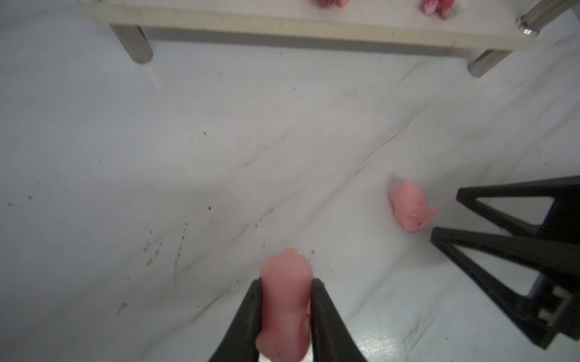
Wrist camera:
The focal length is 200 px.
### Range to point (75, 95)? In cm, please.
20.6cm

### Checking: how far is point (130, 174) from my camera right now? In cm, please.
19.2cm

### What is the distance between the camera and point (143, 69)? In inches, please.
8.9in

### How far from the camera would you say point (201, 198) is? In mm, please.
195mm

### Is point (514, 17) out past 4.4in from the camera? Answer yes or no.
yes

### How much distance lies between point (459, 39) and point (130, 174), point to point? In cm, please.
37.4cm

